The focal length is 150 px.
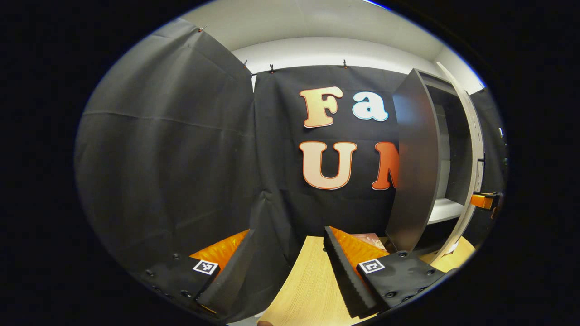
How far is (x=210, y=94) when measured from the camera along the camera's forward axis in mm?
494

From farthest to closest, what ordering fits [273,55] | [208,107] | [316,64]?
[273,55] → [316,64] → [208,107]

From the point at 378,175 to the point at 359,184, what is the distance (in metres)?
0.13

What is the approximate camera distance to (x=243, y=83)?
750 mm

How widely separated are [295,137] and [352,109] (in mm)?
423

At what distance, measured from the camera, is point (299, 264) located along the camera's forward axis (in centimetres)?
55.0

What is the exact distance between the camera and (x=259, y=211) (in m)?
0.82

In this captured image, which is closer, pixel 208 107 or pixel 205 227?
pixel 205 227

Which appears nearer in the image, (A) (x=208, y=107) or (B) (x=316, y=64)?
(A) (x=208, y=107)

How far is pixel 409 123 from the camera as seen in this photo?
0.44 m

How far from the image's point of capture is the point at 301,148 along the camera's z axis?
89.2cm

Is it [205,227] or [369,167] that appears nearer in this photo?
[205,227]

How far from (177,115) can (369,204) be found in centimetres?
106.0

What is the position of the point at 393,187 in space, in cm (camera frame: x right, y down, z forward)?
(62.1, 15.6, 69.5)

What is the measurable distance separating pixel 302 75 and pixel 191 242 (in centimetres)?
123.6

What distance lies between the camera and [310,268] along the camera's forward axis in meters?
0.51

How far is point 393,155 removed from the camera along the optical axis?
2.250ft

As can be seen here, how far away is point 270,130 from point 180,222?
0.79m

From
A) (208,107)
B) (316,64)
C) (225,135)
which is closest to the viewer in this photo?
(208,107)

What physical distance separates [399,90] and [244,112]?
0.86 metres

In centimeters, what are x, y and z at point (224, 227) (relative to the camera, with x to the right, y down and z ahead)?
(-28.2, 31.2, 53.0)

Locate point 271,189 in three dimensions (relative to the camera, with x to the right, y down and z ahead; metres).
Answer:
(-0.114, 0.182, 0.905)

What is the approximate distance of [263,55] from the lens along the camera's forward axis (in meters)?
1.05
